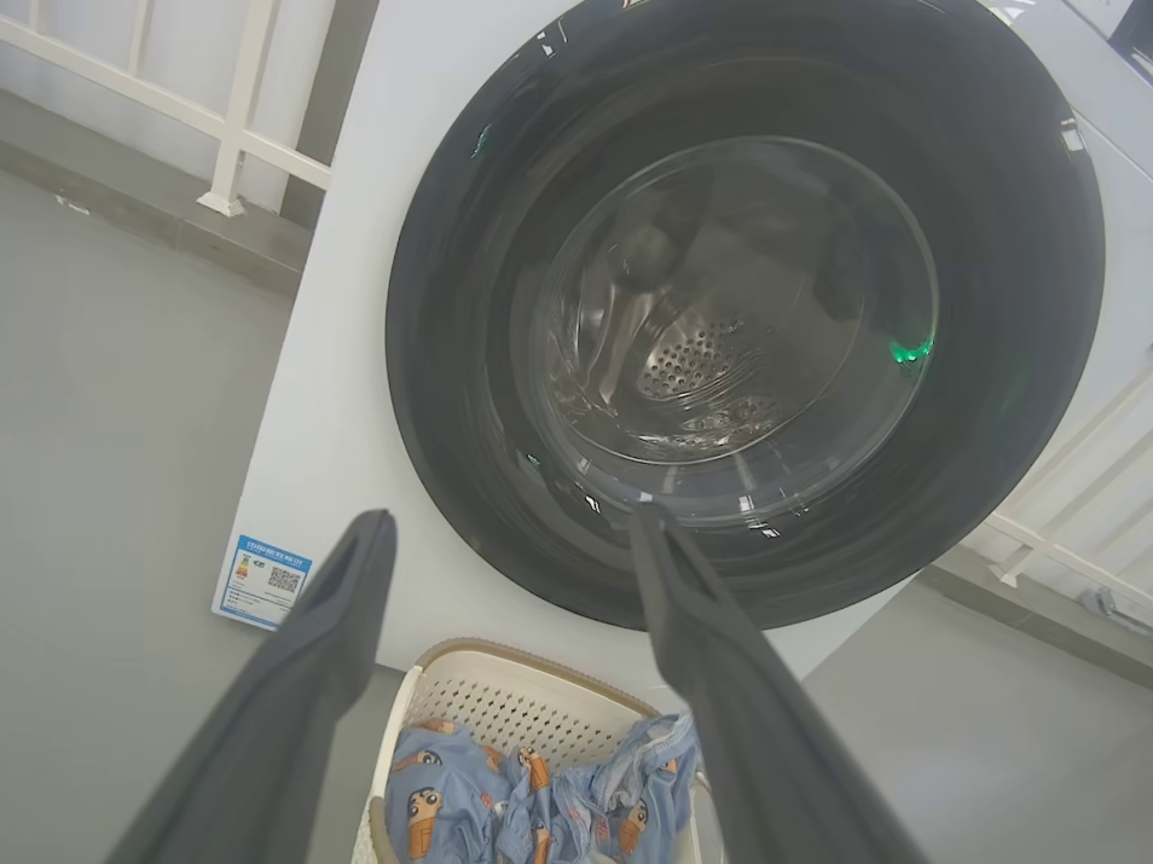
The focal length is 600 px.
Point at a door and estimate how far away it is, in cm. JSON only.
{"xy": [1015, 358], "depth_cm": 39.0}
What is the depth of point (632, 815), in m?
0.500
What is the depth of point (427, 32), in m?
0.329
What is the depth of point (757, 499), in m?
0.506
